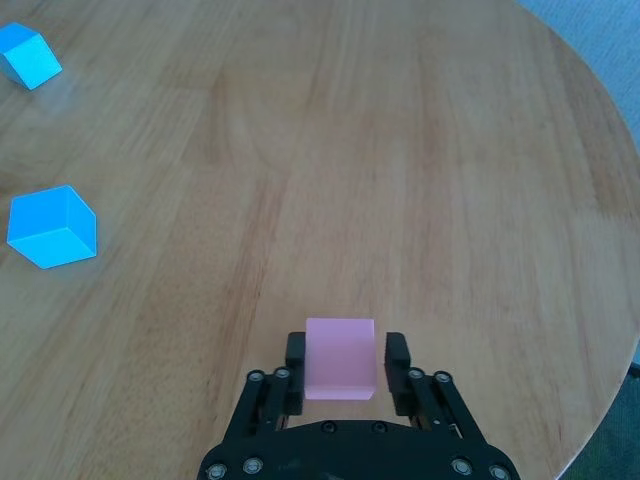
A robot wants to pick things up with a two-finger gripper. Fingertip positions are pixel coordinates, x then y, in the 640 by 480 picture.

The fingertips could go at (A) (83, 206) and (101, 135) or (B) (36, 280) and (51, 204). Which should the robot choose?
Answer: B

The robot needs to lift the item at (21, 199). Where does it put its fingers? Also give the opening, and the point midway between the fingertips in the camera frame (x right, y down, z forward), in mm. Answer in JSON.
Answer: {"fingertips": [[51, 283], [80, 194]], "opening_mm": 60, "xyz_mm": [-146, -3, 226]}

